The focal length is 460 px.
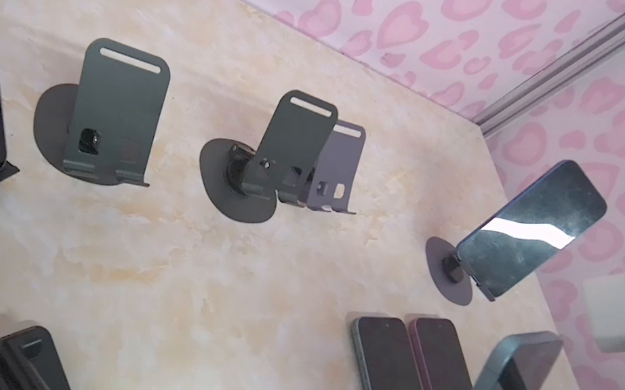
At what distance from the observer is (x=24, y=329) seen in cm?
23.2

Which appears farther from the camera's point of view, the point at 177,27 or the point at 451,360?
the point at 451,360

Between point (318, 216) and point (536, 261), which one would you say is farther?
point (536, 261)

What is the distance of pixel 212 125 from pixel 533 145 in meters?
0.644

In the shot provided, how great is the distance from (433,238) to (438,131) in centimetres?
21.8

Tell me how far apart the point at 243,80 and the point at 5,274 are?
12.27 inches

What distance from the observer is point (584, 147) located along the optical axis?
2.687 ft

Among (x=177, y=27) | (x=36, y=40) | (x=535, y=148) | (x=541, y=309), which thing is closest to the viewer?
(x=36, y=40)

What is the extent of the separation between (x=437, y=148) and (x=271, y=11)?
31.0 centimetres

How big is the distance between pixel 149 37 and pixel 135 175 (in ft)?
0.561

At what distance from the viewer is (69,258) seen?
0.913 feet

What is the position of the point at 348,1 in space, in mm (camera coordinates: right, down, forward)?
(39, -238, 649)

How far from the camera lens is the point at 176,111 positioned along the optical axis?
0.407 meters

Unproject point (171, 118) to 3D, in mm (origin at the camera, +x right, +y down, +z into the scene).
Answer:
(-128, -63, 399)

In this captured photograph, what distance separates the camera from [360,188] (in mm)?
550

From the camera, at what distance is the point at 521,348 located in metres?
0.248

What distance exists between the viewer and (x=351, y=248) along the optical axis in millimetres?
486

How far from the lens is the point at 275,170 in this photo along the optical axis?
0.374m

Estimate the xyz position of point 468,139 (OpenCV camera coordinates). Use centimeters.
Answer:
(24.8, -8.2, 83.0)

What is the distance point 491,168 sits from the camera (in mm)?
839

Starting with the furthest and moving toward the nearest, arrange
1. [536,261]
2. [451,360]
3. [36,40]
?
1. [536,261]
2. [451,360]
3. [36,40]

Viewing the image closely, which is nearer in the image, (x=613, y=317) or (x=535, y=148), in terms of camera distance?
(x=613, y=317)

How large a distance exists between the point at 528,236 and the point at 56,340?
0.478 metres
